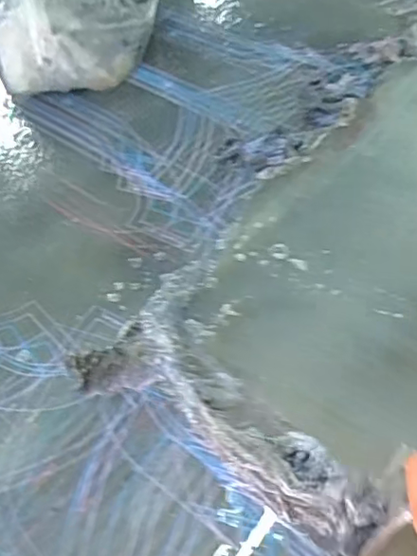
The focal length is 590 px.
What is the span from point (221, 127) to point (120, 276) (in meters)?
0.219

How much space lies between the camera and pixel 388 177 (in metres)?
0.587

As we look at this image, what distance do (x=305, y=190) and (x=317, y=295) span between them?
0.131 meters

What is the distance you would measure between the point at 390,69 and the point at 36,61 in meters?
0.399

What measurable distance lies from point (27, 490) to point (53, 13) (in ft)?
1.646

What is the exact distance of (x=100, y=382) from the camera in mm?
451

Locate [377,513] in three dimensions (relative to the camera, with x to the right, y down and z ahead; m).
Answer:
(0.102, 0.142, 0.348)

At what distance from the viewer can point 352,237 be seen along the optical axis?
1.760 ft

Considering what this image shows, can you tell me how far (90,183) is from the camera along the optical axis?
612 mm

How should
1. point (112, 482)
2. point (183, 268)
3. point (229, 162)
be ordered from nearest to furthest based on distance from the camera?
point (112, 482), point (183, 268), point (229, 162)

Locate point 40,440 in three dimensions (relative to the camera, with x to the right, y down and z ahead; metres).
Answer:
(-0.123, 0.119, 0.430)

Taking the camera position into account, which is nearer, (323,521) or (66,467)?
(323,521)

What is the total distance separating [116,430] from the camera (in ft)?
1.409

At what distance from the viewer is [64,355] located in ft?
1.562

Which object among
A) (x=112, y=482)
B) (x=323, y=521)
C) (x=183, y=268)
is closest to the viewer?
(x=323, y=521)

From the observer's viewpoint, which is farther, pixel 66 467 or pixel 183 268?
pixel 183 268

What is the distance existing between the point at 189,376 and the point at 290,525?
0.134 meters

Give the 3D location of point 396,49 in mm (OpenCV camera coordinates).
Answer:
(220, -266, 706)

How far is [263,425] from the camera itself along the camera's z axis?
41.8cm

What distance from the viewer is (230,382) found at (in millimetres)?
445

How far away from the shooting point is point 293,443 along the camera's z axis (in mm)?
404

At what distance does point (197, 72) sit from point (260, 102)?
0.102 m

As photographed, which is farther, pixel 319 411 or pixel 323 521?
pixel 319 411
